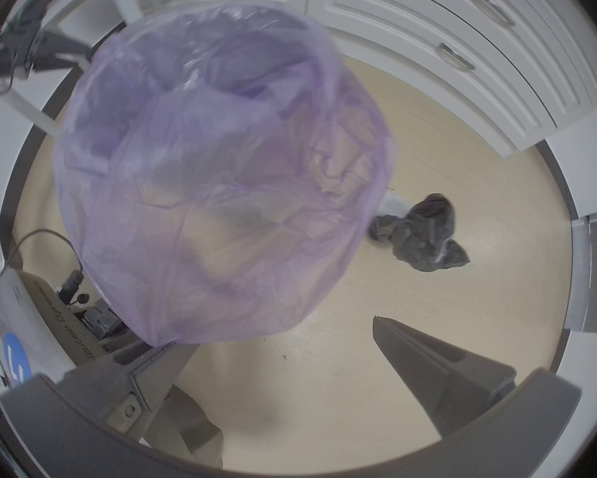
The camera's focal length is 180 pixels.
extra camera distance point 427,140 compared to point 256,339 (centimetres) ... 8
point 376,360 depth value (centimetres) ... 30
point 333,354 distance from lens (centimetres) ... 30
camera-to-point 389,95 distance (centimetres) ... 37
